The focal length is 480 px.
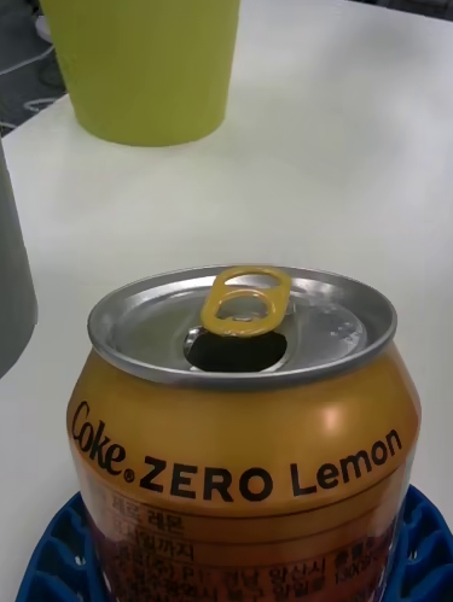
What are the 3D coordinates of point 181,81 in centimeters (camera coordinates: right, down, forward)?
(-4.0, -19.8, 44.1)

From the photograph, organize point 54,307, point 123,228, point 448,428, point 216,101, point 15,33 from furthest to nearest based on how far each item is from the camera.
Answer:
1. point 15,33
2. point 216,101
3. point 123,228
4. point 54,307
5. point 448,428

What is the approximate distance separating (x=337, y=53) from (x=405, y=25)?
197 millimetres

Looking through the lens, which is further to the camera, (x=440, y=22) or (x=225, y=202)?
(x=440, y=22)

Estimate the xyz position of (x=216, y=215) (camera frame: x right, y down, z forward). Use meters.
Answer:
(-0.008, -0.073, 0.410)

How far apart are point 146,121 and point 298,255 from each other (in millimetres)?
204

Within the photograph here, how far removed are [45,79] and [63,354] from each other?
247.4 centimetres

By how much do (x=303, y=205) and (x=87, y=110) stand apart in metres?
0.229

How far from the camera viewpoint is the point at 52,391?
285 millimetres

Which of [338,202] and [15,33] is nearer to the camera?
[338,202]

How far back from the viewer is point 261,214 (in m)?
0.415

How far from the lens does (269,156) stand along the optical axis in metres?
0.480

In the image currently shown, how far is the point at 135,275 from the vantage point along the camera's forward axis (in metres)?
0.356

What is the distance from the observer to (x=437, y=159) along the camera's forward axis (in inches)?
19.46

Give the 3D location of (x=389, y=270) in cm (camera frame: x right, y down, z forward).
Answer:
(13.0, -2.4, 37.4)

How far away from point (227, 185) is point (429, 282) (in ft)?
0.649

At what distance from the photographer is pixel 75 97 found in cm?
47.0

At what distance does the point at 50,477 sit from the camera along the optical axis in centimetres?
25.0

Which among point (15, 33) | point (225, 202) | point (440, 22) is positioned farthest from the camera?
point (15, 33)

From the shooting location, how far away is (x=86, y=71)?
0.435 metres

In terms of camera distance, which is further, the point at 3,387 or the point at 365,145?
the point at 365,145

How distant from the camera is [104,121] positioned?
1.534ft

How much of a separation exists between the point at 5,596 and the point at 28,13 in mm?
3467
